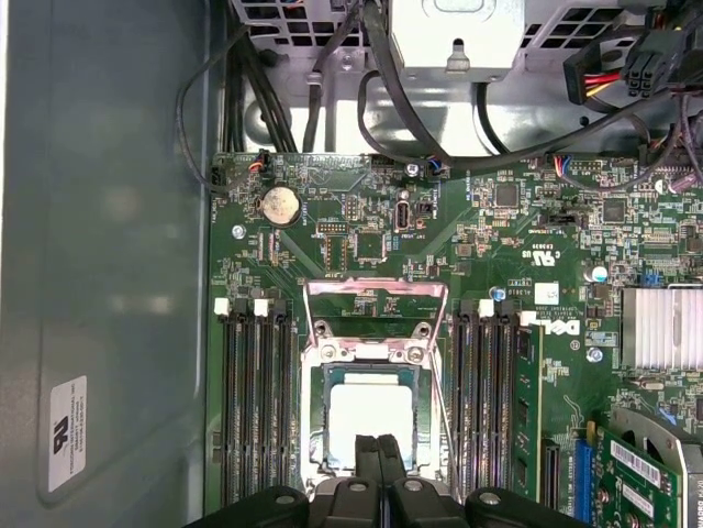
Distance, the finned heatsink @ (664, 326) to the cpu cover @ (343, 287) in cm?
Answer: Roughly 17 cm
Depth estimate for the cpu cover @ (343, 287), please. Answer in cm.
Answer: Roughly 23 cm
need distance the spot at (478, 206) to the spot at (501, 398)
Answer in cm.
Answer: Roughly 10 cm
